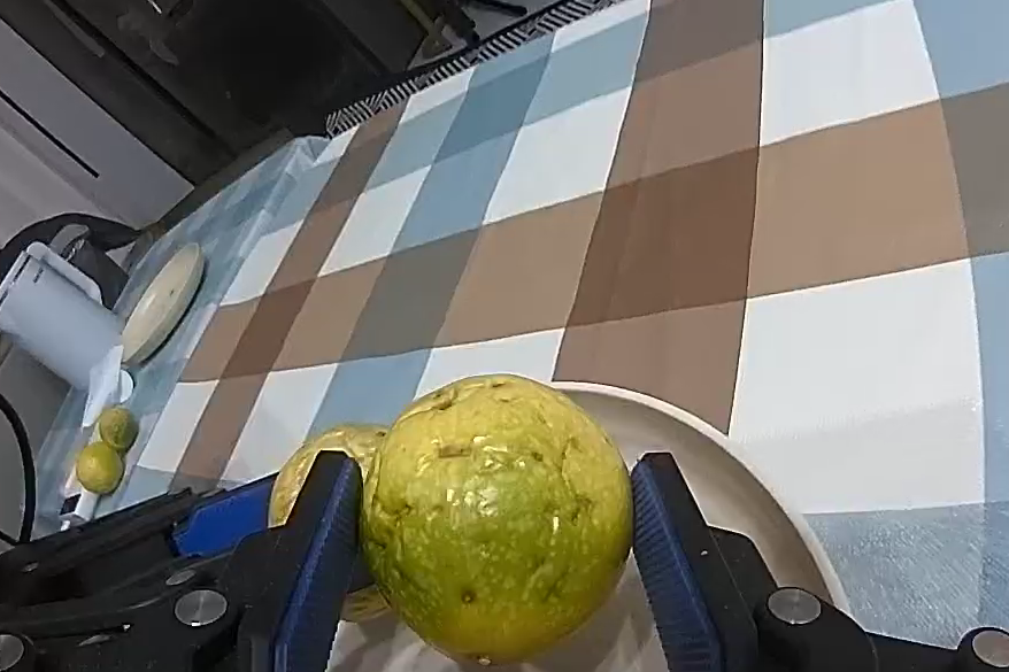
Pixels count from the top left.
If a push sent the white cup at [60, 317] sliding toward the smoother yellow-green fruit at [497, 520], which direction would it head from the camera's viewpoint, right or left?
right

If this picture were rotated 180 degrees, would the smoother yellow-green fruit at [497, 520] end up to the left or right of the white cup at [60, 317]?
left

